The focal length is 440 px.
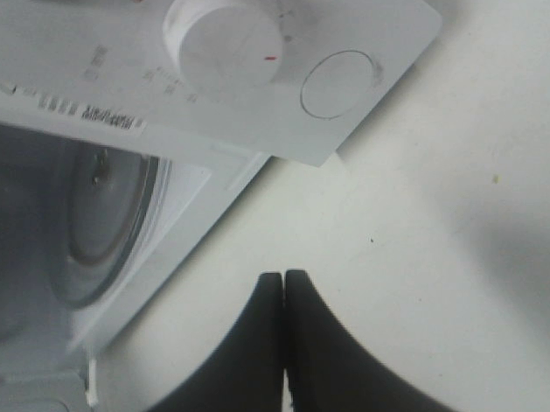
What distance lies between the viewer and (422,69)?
0.696 feet

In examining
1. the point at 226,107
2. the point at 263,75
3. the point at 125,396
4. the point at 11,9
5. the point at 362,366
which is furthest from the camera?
the point at 125,396

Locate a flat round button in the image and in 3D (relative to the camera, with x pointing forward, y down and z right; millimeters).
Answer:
(340,83), at (187, -53, 28)

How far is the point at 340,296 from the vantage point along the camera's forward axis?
22.4 cm

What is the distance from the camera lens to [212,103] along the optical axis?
172mm

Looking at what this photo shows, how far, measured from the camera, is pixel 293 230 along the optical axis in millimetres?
258

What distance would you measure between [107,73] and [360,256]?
5.57 inches

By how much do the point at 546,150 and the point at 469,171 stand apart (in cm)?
2.9

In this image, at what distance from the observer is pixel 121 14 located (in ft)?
0.441

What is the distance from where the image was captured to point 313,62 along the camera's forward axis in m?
0.173

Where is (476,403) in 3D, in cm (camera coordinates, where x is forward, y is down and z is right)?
(16.9, 7.4, 7.6)

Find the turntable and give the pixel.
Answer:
[100,223]

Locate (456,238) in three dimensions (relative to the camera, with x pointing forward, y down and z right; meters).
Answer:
(0.186, 0.014, 0.077)

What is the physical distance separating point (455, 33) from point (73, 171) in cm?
30.2

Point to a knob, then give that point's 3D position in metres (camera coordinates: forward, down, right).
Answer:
(223, 40), at (0.137, -0.052, -0.016)

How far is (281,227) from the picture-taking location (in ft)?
0.869

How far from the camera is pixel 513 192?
0.566 ft

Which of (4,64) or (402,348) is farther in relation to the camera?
(402,348)

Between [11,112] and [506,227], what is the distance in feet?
0.612

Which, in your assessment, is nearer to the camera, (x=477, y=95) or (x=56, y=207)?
(x=477, y=95)
